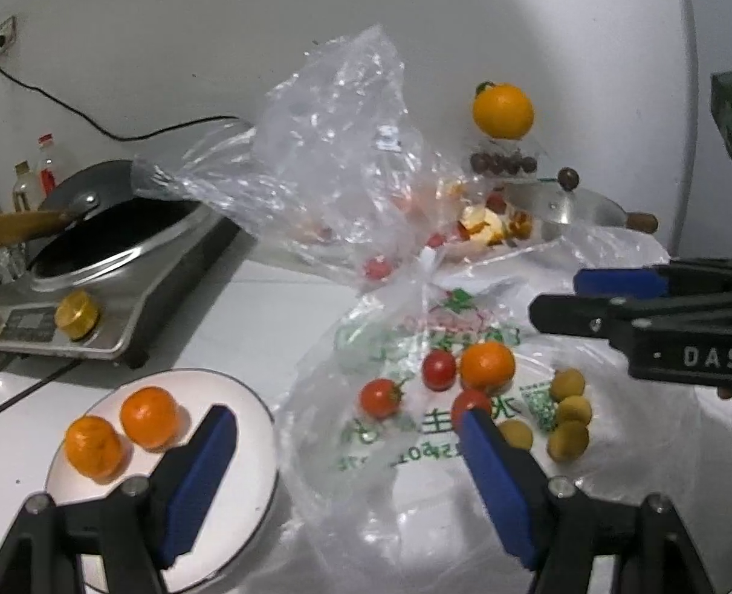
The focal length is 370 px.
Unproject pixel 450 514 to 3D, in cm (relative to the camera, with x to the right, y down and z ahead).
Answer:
(5.0, 12.1, 18.0)

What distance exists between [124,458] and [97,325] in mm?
113

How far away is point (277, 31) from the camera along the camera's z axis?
1.665ft

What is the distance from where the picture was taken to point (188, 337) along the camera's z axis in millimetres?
346

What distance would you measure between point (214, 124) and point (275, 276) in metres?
0.36

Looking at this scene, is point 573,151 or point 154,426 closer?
point 154,426

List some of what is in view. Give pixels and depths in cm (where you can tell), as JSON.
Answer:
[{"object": "white plate", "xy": [249, 469], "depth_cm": 20.4}, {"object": "induction cooker", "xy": [106, 312], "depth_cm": 25.8}, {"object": "crumpled clear plastic bag", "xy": [327, 150]}, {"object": "dark wok", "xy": [116, 223], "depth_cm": 38.7}]

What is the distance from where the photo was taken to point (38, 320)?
0.872ft

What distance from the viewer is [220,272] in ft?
1.51

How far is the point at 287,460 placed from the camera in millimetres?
164

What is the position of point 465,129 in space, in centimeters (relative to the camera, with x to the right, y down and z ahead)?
(18.3, -30.5, 60.9)

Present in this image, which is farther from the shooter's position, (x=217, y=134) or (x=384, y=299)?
(x=217, y=134)

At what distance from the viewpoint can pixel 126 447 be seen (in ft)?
0.71

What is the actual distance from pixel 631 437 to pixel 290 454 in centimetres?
23.0

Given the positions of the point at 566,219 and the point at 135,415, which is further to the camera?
the point at 566,219

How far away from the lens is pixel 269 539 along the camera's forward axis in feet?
0.55

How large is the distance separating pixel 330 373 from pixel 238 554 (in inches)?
5.57

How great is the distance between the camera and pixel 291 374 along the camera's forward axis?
0.29 m
